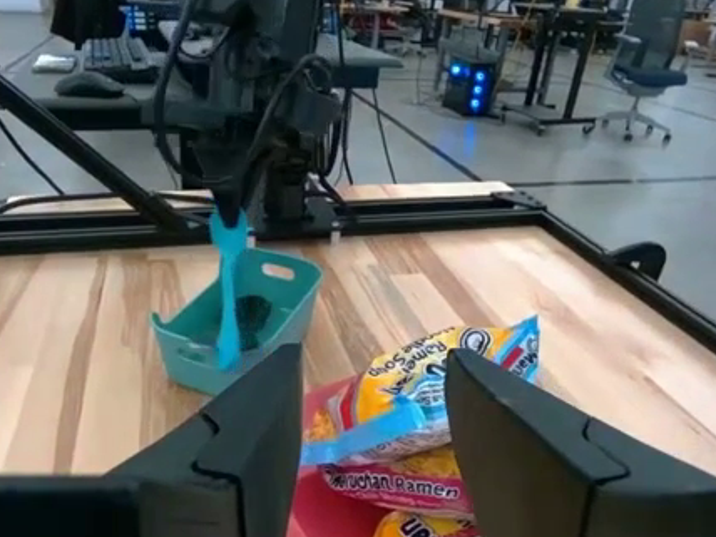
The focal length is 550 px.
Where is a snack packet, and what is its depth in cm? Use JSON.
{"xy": [380, 422], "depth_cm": 27.4}
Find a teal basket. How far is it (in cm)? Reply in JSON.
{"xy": [280, 276], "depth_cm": 52.8}
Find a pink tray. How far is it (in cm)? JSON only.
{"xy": [335, 519], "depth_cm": 34.1}
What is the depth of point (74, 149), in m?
0.568
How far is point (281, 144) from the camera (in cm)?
46.8
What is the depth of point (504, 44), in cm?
480.0
